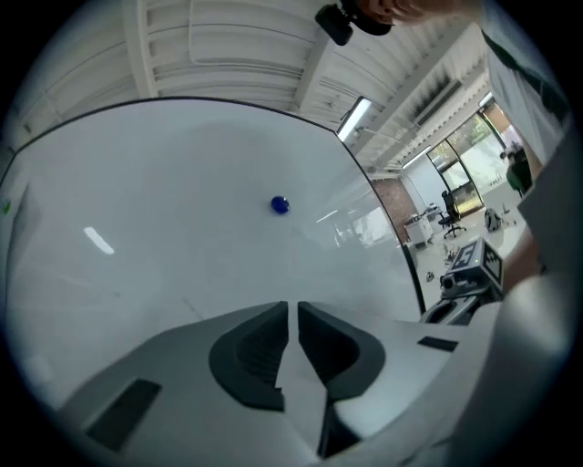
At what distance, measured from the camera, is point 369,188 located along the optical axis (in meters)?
0.480

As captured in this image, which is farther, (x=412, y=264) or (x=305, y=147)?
(x=412, y=264)

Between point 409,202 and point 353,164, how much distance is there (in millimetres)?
6915

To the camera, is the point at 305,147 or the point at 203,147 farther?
the point at 305,147

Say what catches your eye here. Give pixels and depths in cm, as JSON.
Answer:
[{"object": "magnet", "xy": [280, 205], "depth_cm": 22.5}]

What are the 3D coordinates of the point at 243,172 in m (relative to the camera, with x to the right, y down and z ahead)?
(-0.086, -0.104, 0.225)

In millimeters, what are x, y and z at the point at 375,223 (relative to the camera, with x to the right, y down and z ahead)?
(266, -28, 400)

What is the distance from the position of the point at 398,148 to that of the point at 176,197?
18.243 ft

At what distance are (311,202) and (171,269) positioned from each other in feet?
0.843

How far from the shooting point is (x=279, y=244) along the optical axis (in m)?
0.210

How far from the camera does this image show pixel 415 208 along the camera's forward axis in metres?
5.003

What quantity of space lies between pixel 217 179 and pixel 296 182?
0.155 metres

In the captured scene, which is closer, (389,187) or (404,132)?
(404,132)

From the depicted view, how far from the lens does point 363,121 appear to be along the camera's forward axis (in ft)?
7.393

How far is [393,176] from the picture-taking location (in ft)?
16.258

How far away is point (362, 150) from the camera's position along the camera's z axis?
2.982 metres

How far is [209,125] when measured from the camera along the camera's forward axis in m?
0.227

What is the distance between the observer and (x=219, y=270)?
0.156 meters
